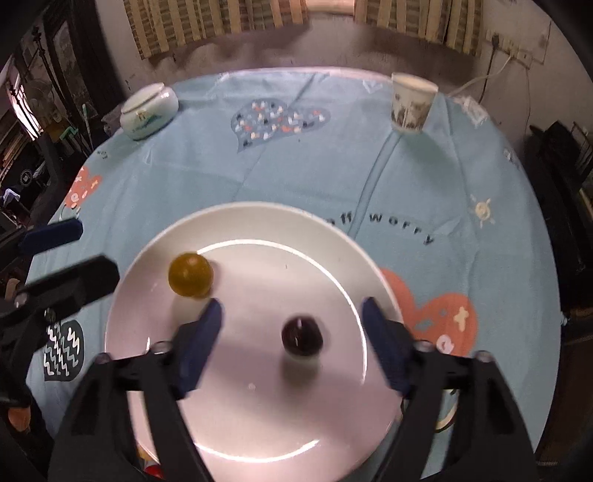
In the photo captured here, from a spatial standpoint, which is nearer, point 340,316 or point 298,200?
point 340,316

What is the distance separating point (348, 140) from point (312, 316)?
0.234 m

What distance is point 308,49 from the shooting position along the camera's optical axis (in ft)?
2.272

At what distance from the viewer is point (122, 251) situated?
0.232 meters

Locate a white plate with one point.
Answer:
[334,260]

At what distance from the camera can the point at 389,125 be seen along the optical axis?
296mm

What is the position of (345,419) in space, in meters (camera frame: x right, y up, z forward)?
(0.039, -0.133, 0.130)

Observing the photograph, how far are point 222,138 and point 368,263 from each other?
287mm

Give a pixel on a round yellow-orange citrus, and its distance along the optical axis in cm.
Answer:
(190, 274), 16.8 cm

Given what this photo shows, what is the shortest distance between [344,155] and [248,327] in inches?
8.99

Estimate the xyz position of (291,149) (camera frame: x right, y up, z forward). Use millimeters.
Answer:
(-3, 124, 286)

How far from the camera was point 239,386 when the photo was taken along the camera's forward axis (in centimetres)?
15.3

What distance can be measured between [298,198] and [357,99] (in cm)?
25.0

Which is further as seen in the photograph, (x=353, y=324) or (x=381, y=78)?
(x=381, y=78)

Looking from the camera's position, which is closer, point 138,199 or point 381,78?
point 138,199

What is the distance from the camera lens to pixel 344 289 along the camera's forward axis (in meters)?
0.176

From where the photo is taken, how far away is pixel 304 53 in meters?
0.715

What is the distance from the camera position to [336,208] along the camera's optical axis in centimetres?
23.2

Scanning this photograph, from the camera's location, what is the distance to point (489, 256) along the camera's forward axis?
176 mm
